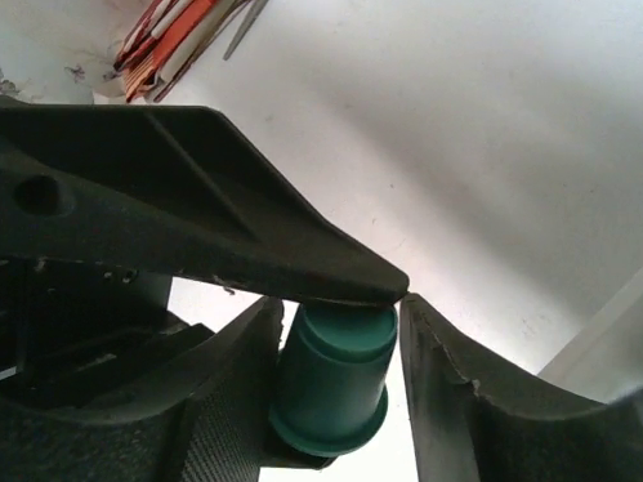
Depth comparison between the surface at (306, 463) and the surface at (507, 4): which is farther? the surface at (507, 4)
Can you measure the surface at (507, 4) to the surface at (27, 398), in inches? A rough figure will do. about 13 inches
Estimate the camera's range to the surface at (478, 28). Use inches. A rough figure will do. about 13 inches
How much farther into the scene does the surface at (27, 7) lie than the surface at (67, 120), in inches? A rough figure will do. about 19 inches
